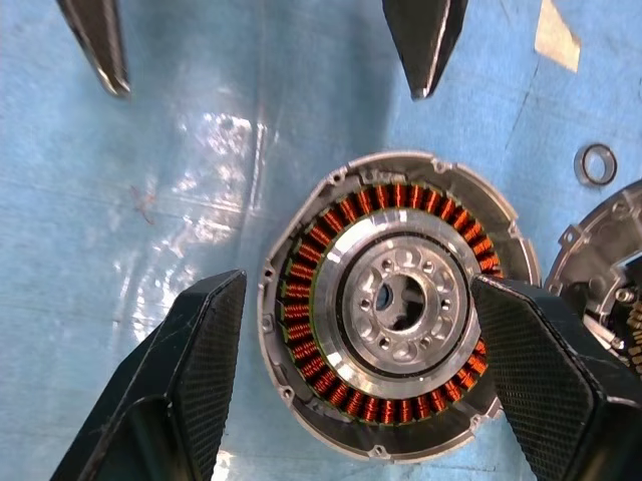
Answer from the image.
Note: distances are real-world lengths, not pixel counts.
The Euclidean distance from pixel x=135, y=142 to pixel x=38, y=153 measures 1 inch.
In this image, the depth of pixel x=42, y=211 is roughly 5 inches.
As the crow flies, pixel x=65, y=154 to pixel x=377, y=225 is 4 inches.
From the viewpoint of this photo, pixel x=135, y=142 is 5 inches away.
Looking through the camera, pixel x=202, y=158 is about 5 inches away.
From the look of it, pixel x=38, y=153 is 5 inches from the camera.
